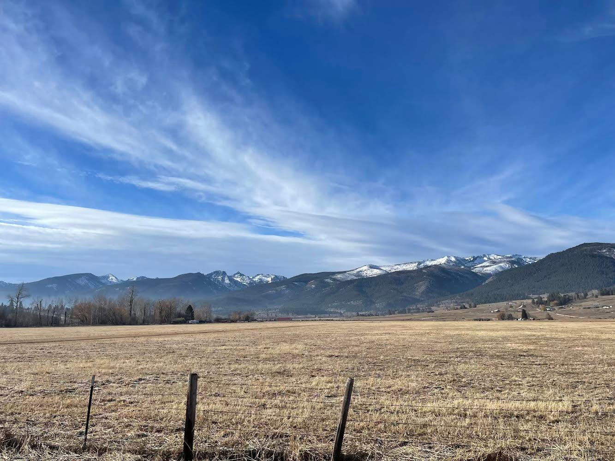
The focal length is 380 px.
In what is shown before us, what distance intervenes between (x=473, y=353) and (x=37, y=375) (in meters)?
32.2

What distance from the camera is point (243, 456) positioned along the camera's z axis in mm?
9625

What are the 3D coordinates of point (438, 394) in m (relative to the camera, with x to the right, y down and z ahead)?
(5.76, 7.21, 16.86)

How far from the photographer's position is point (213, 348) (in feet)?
130

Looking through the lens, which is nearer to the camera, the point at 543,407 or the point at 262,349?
the point at 543,407

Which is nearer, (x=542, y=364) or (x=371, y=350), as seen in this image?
(x=542, y=364)

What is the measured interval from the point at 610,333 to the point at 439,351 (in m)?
42.6

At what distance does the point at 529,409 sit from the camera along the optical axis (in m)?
14.1

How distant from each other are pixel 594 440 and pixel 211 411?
11752 mm

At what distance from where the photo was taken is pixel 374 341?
48.1 m

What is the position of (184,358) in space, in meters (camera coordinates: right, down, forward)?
(-9.68, 10.14, 30.36)

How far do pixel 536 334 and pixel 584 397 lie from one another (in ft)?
169

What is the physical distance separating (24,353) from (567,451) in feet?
137

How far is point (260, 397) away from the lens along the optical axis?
1620 centimetres

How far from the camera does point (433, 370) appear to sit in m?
23.9

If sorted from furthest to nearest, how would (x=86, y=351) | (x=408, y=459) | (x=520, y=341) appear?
(x=520, y=341), (x=86, y=351), (x=408, y=459)

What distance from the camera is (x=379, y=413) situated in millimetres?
13508

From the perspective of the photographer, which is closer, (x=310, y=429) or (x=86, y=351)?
(x=310, y=429)

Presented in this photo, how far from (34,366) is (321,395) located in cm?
2094

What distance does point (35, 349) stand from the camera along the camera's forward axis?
128 ft

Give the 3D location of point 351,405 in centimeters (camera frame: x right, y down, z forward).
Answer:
(168, 671, 1471)

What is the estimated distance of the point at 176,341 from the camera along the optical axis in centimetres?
5162

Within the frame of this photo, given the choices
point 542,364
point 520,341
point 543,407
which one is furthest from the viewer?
point 520,341
